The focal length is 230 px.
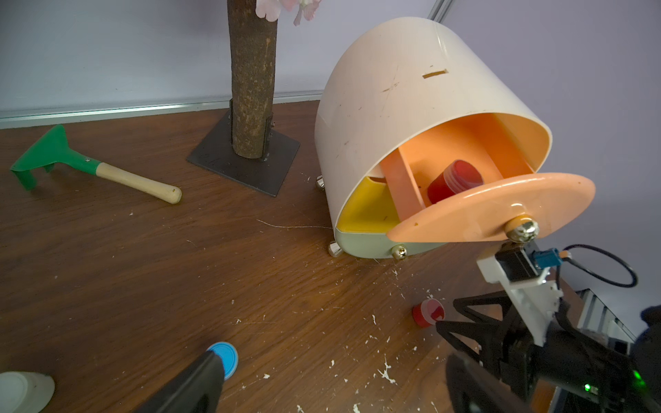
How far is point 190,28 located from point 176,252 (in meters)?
0.332

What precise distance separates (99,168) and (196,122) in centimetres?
16.2

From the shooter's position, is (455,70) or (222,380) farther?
(455,70)

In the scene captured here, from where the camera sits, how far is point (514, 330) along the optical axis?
0.239 meters

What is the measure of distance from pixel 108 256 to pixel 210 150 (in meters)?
0.195

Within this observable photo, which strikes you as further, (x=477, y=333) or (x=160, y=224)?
(x=160, y=224)

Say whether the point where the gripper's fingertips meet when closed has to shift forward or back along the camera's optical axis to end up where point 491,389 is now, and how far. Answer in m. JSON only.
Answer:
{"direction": "back", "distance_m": 0.024}

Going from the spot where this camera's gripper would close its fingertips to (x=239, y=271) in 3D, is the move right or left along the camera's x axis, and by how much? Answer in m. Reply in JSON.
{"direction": "left", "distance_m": 0.121}

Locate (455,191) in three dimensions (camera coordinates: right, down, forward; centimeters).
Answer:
(10.9, -2.6, 20.3)

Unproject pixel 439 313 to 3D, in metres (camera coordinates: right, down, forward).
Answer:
(0.161, 0.125, 0.344)

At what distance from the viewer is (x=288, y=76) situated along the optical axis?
53.0 centimetres

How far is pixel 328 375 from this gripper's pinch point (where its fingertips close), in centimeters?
22.2

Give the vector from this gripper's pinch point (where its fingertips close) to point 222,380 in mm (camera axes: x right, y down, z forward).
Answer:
(-46, 12, 3)

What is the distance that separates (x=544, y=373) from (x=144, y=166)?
1.751ft

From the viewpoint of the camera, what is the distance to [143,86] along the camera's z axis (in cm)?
38.5

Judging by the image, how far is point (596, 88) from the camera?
0.451 meters

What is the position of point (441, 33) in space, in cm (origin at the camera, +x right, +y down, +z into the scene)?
(11.4, -18.3, 23.9)

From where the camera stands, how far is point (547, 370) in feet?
0.721

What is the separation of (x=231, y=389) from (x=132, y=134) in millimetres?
370

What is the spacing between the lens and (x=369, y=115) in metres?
0.227

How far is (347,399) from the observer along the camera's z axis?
276 mm

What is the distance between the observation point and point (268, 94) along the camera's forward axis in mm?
317

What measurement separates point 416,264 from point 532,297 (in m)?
0.192

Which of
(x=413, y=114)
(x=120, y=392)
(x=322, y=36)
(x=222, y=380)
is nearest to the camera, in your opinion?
(x=222, y=380)

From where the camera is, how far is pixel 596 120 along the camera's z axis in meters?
0.463

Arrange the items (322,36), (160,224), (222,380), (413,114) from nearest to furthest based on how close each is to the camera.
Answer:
1. (222,380)
2. (413,114)
3. (160,224)
4. (322,36)

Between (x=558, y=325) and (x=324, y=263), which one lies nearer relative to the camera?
(x=558, y=325)
